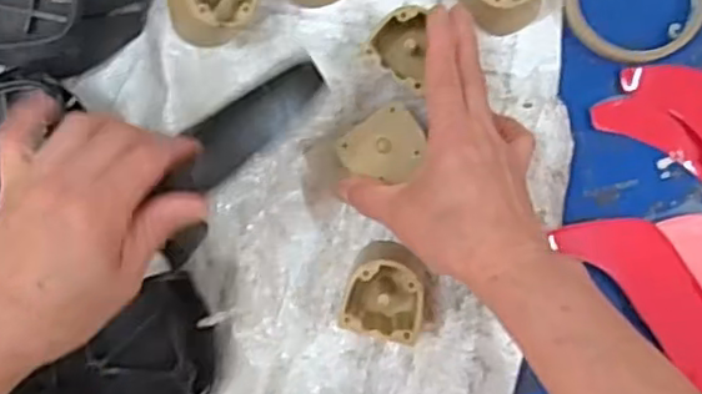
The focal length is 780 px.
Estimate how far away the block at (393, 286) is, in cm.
47.4
